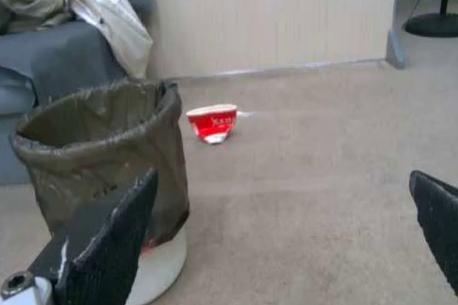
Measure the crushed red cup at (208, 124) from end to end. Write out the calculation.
True size: about 13.5 cm
Edge pixels: (193, 128), (235, 120)
Size in pixels = sqrt((235 - 193)^2 + (128 - 120)^2) = 43 px
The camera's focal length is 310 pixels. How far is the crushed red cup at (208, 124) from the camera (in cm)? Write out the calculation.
Distance = focal length * true size / size in pixels = 310 * 13.5 / 43 = 97.3 cm
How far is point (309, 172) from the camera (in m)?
0.793
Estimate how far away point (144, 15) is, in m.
1.413
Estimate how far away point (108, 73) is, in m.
1.057
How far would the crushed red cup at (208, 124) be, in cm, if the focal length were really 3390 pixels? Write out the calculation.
Distance = focal length * true size / size in pixels = 3390 * 13.5 / 43 = 1064.3 cm
